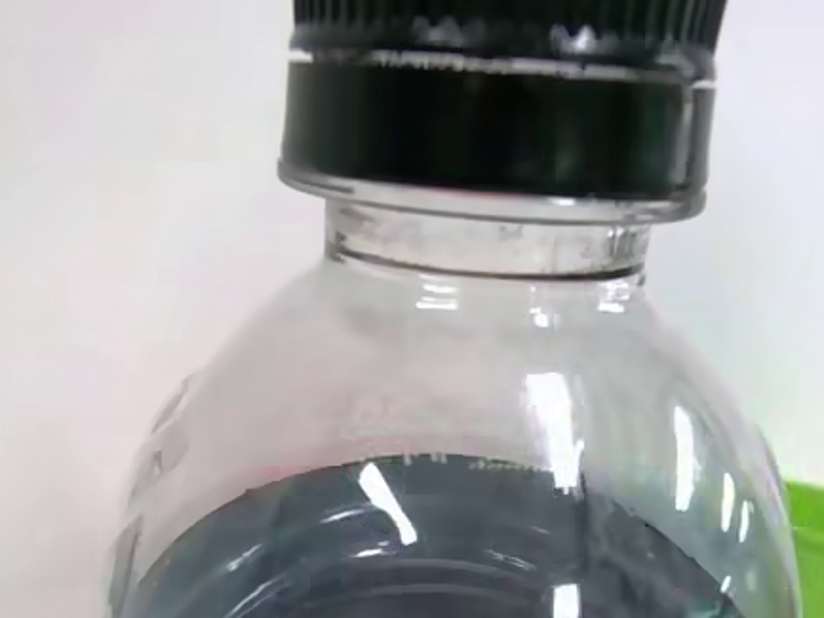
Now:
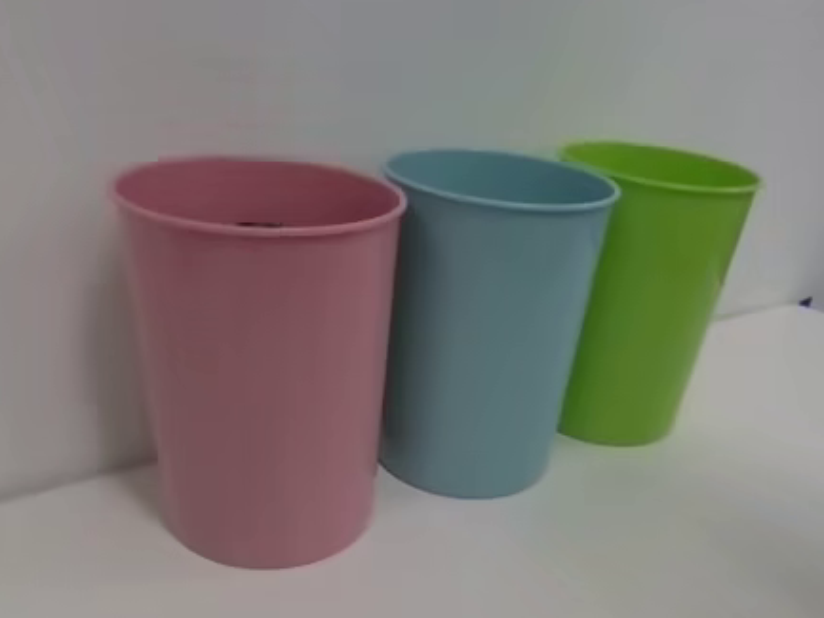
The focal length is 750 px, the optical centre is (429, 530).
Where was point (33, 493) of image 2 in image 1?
out of view
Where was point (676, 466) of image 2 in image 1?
out of view
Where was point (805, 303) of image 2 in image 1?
out of view
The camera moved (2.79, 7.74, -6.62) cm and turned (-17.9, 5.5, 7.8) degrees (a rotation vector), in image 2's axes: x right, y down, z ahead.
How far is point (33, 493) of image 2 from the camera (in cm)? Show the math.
In image 1: out of view, so can't triangulate
Estimated depth ≈ 54.4 cm
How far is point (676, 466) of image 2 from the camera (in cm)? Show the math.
In image 1: out of view, so can't triangulate
Estimated depth ≈ 65.8 cm
